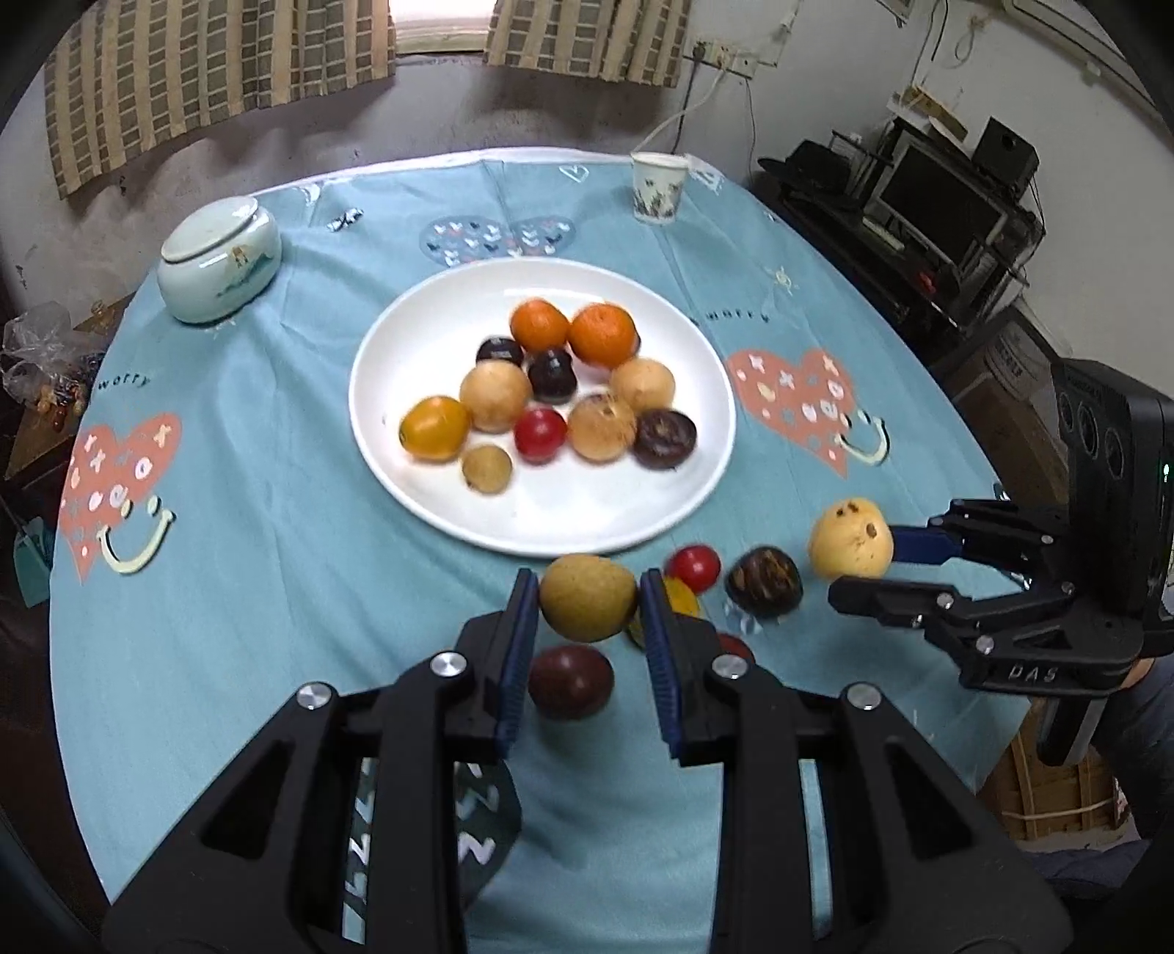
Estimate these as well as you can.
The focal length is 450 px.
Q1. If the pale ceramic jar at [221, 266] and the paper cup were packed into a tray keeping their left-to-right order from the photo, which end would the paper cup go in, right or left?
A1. Right.

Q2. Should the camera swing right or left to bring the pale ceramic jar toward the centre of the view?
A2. Left.

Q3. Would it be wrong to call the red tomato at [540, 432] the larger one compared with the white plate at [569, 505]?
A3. Yes.

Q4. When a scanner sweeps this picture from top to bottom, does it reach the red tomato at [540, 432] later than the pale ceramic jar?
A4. Yes.

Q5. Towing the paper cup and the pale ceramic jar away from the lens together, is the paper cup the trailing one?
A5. No.

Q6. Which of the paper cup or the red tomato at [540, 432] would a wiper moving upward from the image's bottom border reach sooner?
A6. The red tomato.

